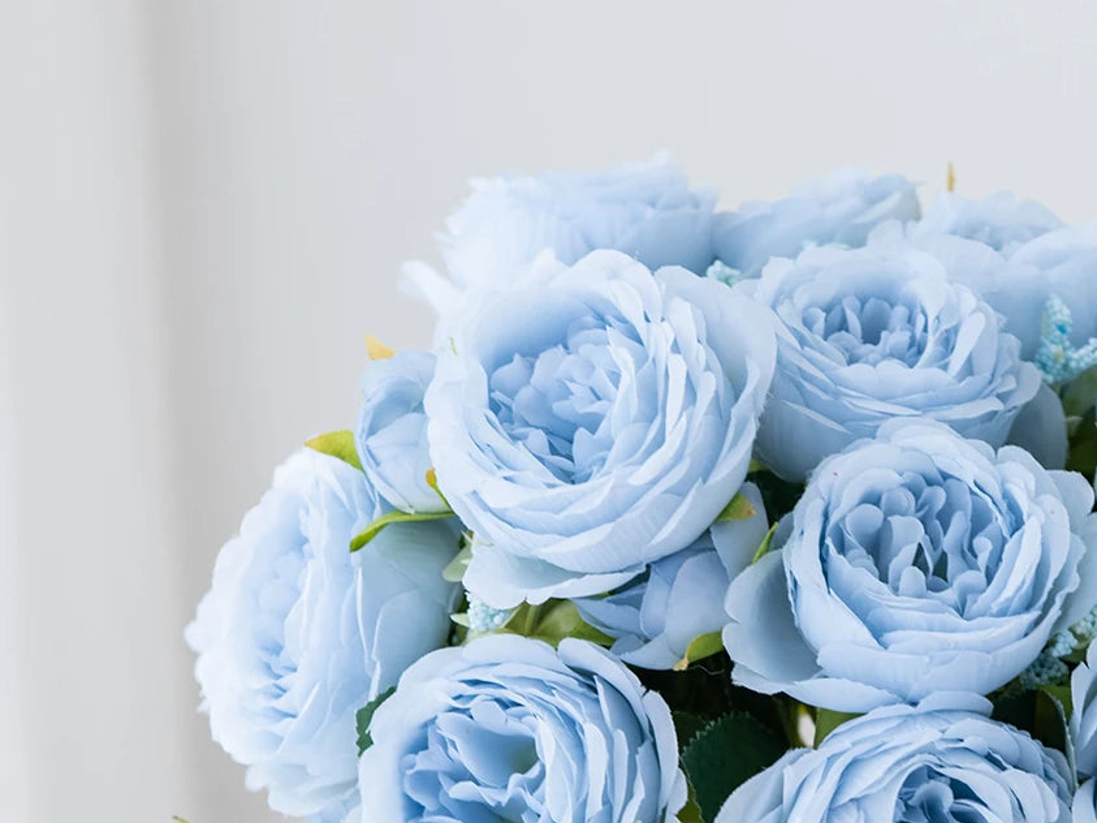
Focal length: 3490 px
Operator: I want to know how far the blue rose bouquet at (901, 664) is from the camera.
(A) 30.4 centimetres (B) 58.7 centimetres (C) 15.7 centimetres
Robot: B
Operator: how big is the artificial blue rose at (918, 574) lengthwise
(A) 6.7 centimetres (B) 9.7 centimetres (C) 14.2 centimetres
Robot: A
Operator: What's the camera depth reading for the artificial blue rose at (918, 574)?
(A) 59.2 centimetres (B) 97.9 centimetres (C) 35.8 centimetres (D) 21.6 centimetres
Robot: A
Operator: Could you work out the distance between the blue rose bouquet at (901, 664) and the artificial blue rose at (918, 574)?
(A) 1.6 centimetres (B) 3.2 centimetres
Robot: A
